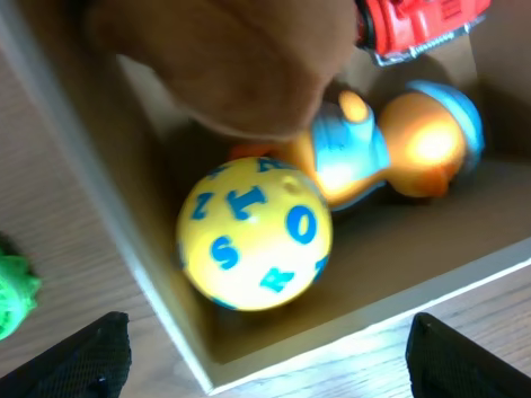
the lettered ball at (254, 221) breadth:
6.2 centimeters
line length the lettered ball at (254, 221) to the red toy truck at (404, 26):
10.4 centimeters
